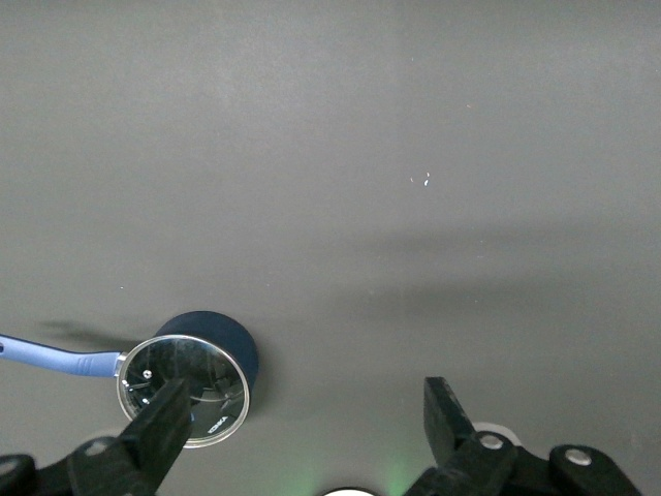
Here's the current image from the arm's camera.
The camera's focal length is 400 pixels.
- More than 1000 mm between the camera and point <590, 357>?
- Nope.
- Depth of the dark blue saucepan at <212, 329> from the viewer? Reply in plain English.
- The camera depth at the dark blue saucepan at <212, 329> is 544 mm.
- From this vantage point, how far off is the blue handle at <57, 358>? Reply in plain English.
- Looking through the camera, the blue handle at <57, 358> is about 516 mm away.
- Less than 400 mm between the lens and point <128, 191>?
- Nope.
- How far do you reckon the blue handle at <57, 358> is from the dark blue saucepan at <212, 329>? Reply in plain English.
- The Euclidean distance from the blue handle at <57, 358> to the dark blue saucepan at <212, 329> measures 199 mm.
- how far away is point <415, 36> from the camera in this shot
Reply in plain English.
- The camera is separated from point <415, 36> by 469 mm.
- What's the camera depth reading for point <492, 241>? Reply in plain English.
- From the look of it, point <492, 241> is 537 mm from the camera.
